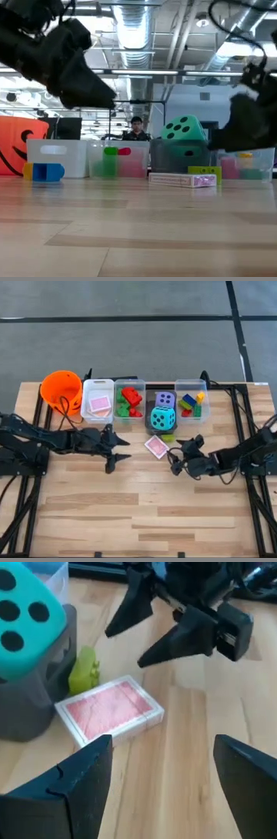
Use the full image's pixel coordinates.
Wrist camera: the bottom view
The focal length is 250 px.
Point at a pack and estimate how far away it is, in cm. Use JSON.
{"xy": [110, 710], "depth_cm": 25.0}
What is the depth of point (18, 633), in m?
0.192
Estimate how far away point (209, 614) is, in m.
0.240
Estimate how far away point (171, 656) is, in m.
0.259
